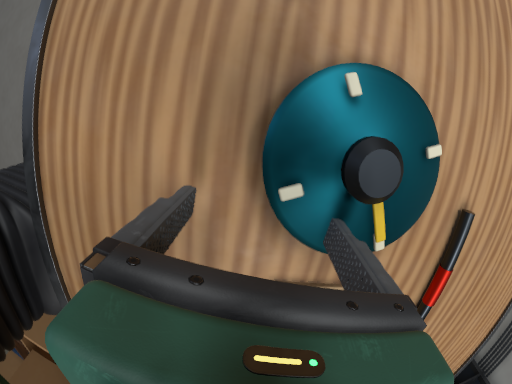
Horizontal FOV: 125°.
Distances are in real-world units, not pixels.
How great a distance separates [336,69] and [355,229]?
0.131m

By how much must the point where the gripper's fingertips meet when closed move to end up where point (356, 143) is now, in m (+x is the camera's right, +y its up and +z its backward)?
(0.068, 0.055, 0.028)

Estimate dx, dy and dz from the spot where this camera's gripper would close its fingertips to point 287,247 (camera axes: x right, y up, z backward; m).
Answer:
(0.027, -0.037, -0.050)

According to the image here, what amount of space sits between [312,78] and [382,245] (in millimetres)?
151

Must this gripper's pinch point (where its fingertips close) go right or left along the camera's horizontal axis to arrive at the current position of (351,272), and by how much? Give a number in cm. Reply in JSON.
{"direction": "right", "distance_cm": 5.2}

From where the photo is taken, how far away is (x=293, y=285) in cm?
7.3

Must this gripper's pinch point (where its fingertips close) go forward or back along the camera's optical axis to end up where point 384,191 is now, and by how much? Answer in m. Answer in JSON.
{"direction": "back", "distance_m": 0.029}

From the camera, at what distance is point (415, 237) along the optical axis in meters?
0.230

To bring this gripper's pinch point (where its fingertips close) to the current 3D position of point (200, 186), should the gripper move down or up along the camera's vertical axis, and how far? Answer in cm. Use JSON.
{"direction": "up", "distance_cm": 2.5}

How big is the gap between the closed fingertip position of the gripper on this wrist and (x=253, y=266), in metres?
0.083

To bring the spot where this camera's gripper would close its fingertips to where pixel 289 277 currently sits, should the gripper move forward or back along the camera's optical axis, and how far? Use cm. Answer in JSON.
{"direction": "forward", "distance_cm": 6.1}

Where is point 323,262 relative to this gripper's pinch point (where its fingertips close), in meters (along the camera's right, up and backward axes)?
(0.068, -0.057, -0.055)

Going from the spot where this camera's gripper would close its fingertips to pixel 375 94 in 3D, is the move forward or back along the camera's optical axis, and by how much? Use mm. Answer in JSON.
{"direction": "back", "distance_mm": 30}

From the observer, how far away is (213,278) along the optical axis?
67 mm

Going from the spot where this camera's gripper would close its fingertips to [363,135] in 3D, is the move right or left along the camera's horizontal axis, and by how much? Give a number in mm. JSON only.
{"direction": "right", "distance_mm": 75}

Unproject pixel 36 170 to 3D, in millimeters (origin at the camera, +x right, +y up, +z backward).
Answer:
(-283, 28, -209)

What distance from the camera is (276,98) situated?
193mm

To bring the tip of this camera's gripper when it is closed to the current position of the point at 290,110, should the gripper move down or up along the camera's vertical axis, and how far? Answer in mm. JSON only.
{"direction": "up", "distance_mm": 79}

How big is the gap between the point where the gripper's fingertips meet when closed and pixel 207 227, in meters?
0.072

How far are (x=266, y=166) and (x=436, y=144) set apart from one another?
156 mm
